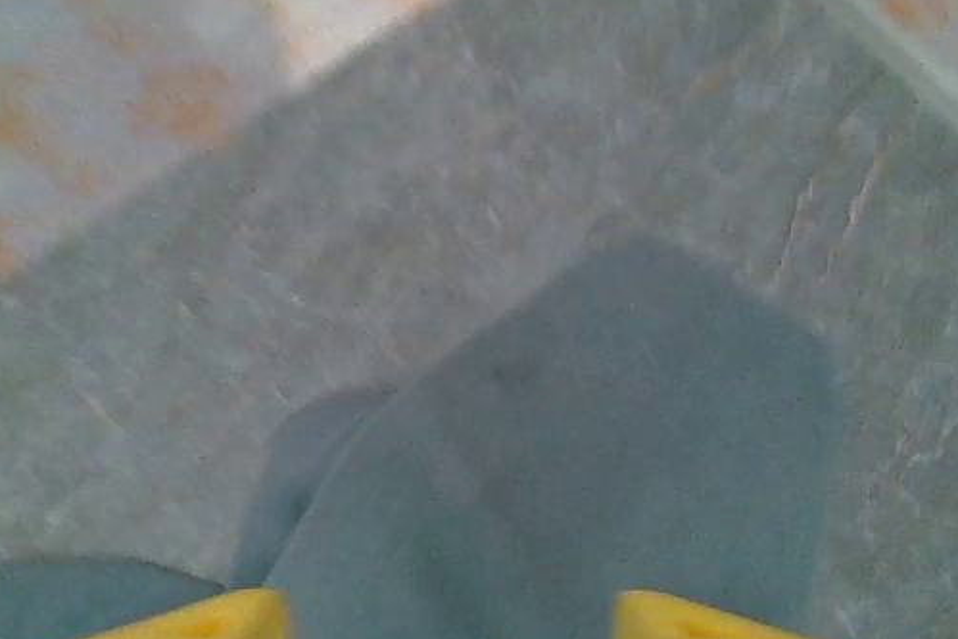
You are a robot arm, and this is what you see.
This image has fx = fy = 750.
gripper tip distance to the t-shirt at pixel <598, 446> (inches):
9.4
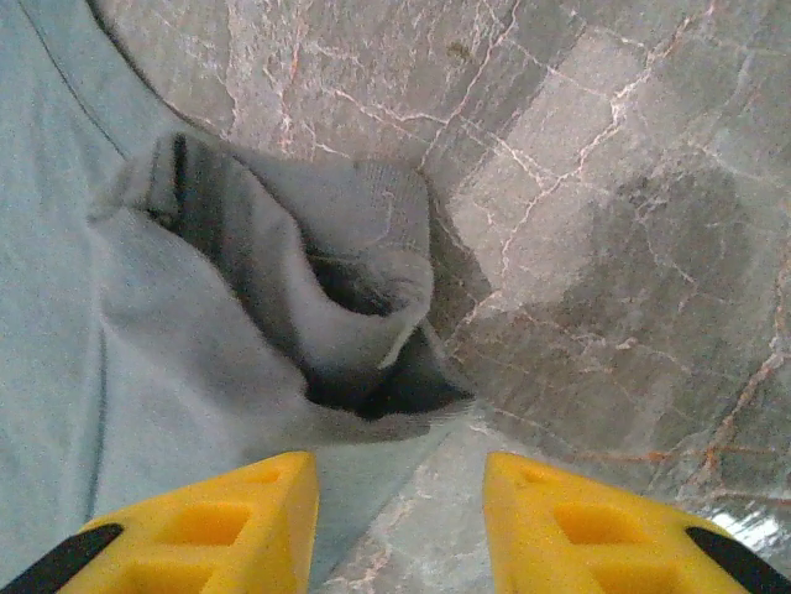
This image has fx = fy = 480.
gripper tip distance to the t-shirt at pixel <284, 285> (inches):
2.3
